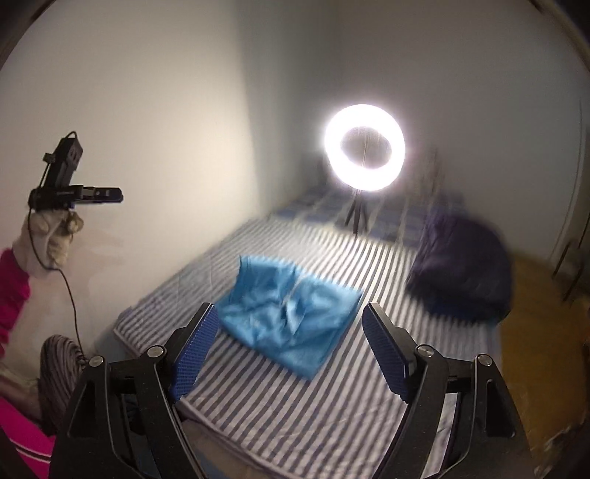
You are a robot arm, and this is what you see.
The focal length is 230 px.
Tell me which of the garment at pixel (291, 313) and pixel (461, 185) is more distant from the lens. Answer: Pixel (461, 185).
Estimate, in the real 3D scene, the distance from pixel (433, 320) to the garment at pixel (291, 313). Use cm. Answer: 33.9 centimeters.
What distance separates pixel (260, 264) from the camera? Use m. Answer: 0.587 meters.
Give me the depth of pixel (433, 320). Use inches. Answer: 17.6 inches.
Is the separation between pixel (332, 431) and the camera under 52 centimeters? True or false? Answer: True.
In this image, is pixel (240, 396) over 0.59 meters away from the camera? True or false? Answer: False.
